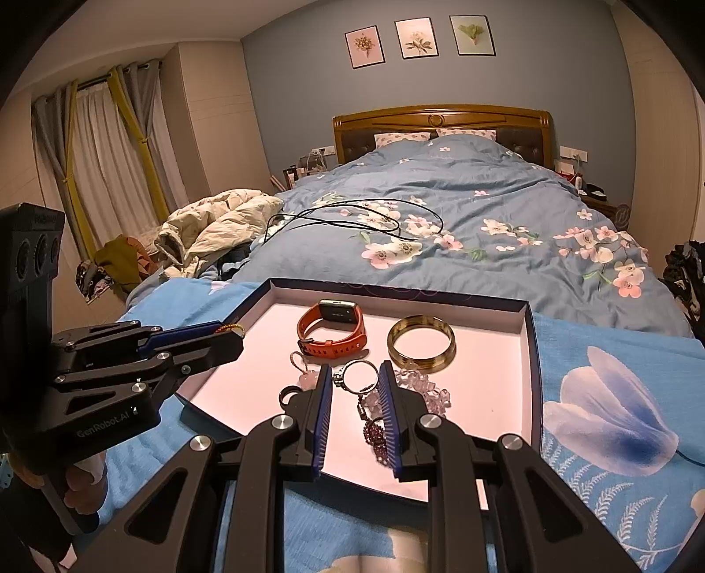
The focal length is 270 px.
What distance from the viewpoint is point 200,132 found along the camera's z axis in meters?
1.766

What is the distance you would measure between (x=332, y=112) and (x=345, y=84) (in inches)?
11.79

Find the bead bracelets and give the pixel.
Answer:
(423, 390)

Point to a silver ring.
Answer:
[359, 376]

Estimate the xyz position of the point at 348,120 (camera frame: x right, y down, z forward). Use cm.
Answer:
(-4.5, -158.2, 193.2)

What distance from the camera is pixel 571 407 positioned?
0.149 metres

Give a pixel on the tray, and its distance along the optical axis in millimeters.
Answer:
(529, 353), 185 millimeters

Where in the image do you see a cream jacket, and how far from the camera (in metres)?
(220,221), 0.801 metres

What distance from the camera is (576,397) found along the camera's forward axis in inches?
6.07

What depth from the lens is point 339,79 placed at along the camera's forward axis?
1.749 meters

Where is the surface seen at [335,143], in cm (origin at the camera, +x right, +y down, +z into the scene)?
(-16.8, -144.9, 210.1)

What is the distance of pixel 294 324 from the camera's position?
294mm

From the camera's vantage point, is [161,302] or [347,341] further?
[161,302]

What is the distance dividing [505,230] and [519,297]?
371 mm

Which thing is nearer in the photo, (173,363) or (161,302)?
(173,363)

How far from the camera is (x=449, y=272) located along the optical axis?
49.1cm

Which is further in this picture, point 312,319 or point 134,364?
point 312,319

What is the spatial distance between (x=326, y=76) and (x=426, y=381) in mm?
2626

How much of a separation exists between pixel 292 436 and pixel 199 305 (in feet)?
1.185

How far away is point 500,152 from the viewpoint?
1.366 meters

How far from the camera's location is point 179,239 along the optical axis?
2.249ft
